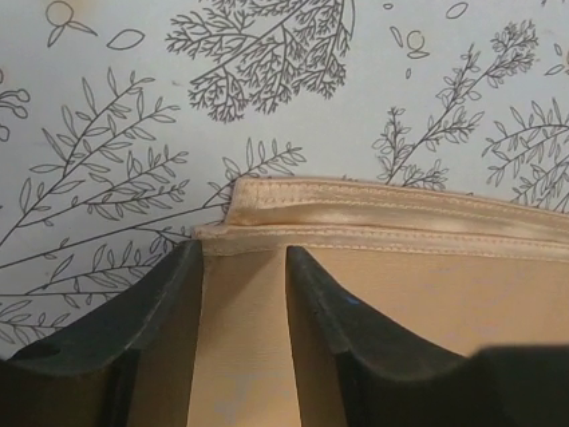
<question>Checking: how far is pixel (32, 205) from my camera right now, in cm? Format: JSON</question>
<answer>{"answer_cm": 13.2}</answer>
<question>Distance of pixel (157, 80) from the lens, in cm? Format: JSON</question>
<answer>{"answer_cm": 13.5}</answer>
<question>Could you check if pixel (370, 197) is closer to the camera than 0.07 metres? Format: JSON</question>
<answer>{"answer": false}</answer>
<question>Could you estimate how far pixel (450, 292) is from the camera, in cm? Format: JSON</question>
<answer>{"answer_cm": 19.3}</answer>
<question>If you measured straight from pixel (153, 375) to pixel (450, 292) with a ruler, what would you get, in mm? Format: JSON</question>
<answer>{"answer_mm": 139}</answer>
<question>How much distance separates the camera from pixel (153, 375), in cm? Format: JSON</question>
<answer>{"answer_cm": 7.8}</answer>
